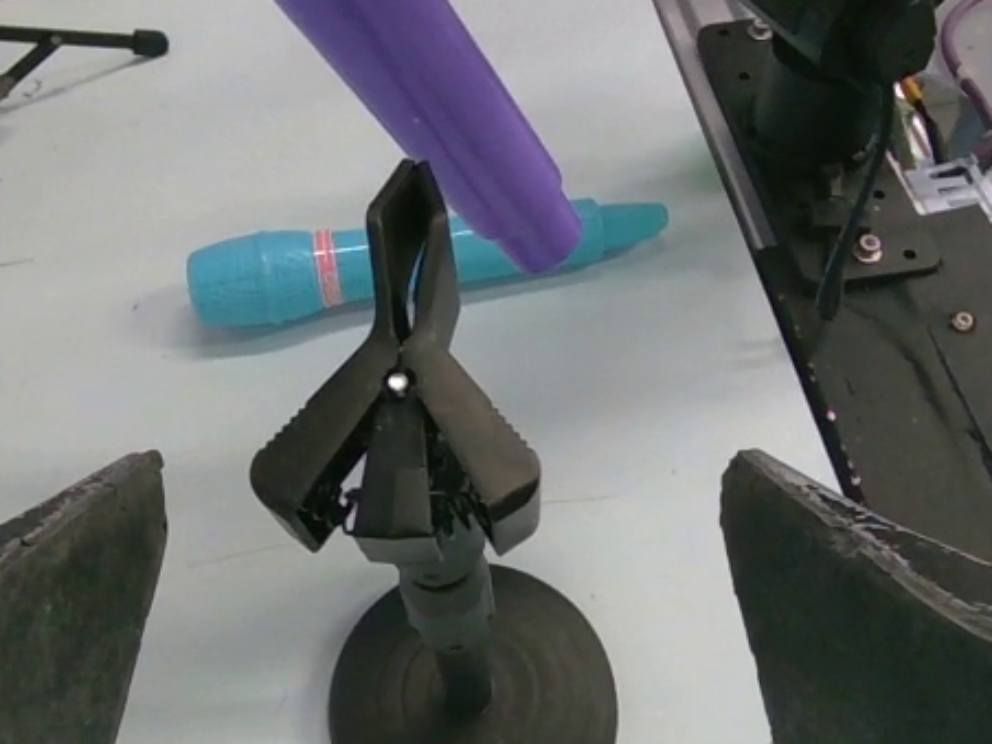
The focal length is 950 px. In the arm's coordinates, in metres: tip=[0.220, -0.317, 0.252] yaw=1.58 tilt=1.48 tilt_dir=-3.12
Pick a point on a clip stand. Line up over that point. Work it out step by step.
Clip stand: at (475, 705)
Going straight down, the gripper lands at: (456, 536)
Gap right in the image ≈ -0.013 m, after correcting for the viewing angle (in raw pixels, the point is right of the landing spot)
Gap up in the image ≈ 0.022 m, after correcting for the viewing angle (in raw pixels, the point is below the landing spot)
Image right, in the arm's axes = (cos(yaw), sin(yaw)) = (cos(1.58), sin(1.58)) = (-0.009, 1.000)
Image up, in the arm's axes = (-sin(yaw), cos(yaw)) = (-1.000, -0.009)
Move = gap right × image right + gap up × image up = -0.013 × (-0.009, 1.000) + 0.022 × (-1.000, -0.009) = (-0.022, -0.013) m
Target = tip + move = (0.220, -0.317) + (-0.022, -0.013) = (0.198, -0.330) m
Length of the move = √((-0.022)² + (-0.013)²) = 0.026 m
Lined up to begin with (within 0.02 m)? 0.026 ≥ 0.02, so no
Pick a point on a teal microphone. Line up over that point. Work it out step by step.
Teal microphone: at (268, 277)
Going straight down, the gripper lands at: (456, 536)
Gap right in the image ≈ -0.104 m
Gap up in the image ≈ 0.213 m
Image right, in the arm's axes = (cos(yaw), sin(yaw)) = (cos(1.58), sin(1.58)) = (-0.009, 1.000)
Image up, in the arm's axes = (-sin(yaw), cos(yaw)) = (-1.000, -0.009)
Move = gap right × image right + gap up × image up = -0.104 × (-0.009, 1.000) + 0.213 × (-1.000, -0.009) = (-0.212, -0.106) m
Target = tip + move = (0.220, -0.317) + (-0.212, -0.106) = (0.008, -0.423) m
Length of the move = √((-0.212)² + (-0.106)²) = 0.237 m
Lined up to begin with (within 0.02 m)? 0.237 ≥ 0.02, so no
